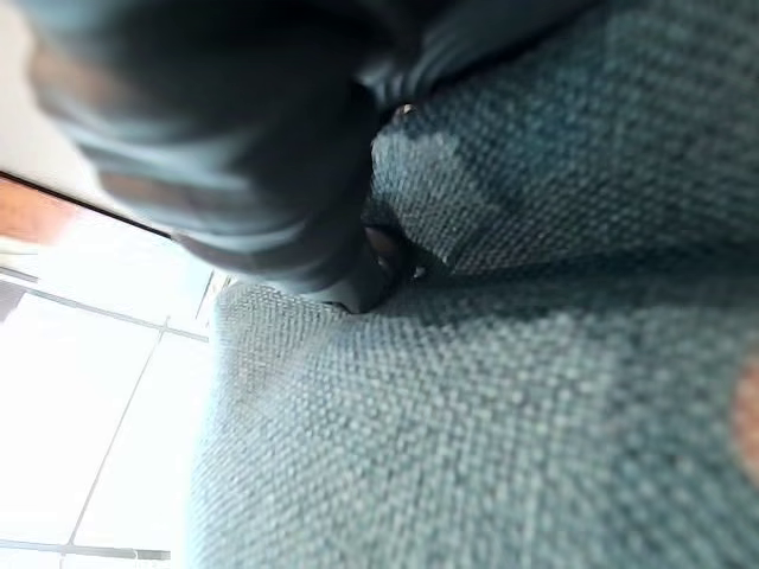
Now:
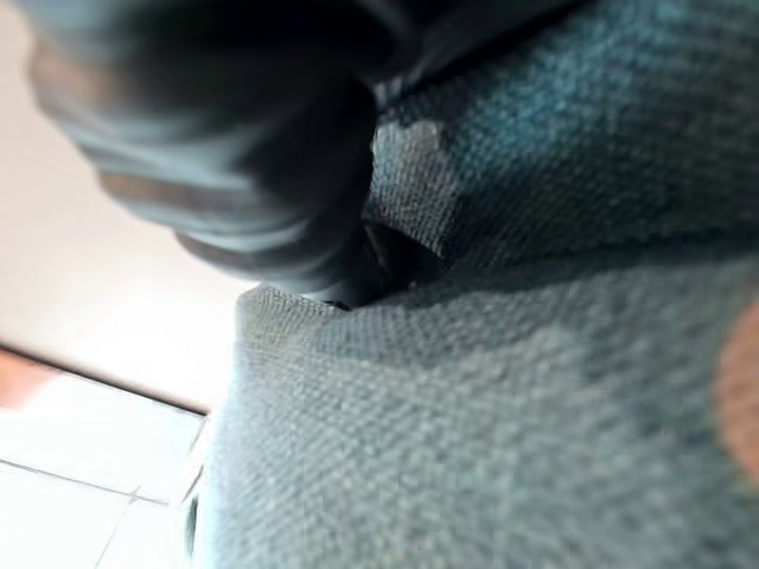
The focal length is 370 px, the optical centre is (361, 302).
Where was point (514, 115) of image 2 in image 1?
moved
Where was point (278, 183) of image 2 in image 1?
on the gripper
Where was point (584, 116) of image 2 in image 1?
moved
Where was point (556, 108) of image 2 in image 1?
moved
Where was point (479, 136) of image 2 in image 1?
moved
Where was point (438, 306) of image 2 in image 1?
moved
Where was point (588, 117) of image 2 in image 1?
moved
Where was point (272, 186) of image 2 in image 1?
on the gripper
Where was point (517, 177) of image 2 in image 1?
moved
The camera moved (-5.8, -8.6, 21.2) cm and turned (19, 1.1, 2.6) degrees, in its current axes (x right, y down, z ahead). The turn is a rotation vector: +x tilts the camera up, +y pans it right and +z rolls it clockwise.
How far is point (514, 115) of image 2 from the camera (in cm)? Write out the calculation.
Match in image 1: it moved, so can't triangulate
Estimated depth ≈ 7.1 cm
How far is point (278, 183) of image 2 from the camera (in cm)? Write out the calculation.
Match in image 1: it moves with the camera, so can't triangulate
Estimated depth ≈ 6.2 cm
